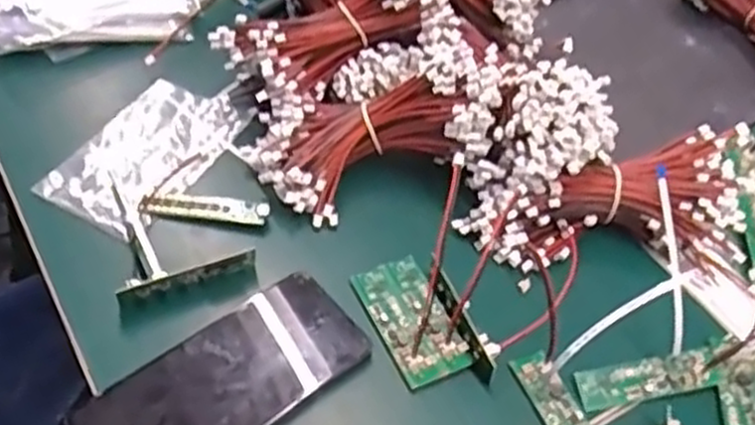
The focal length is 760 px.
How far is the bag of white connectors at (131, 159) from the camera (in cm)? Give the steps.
Edge pixels: (77, 217), (234, 84)
Real size ≈ 14.3 cm
Apparent size = √((234 - 77)² + (217 - 84)²) = 206 px
Depth = focal length · real size / apparent size = 760 · 14.3 / 206 = 52.8 cm
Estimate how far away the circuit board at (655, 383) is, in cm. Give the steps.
Edge pixels: (579, 396), (718, 369)
Real size ≈ 8.2 cm
Apparent size = √((718 - 579)² + (396 - 369)²) = 142 px
Depth = focal length · real size / apparent size = 760 · 8.2 / 142 = 43.9 cm
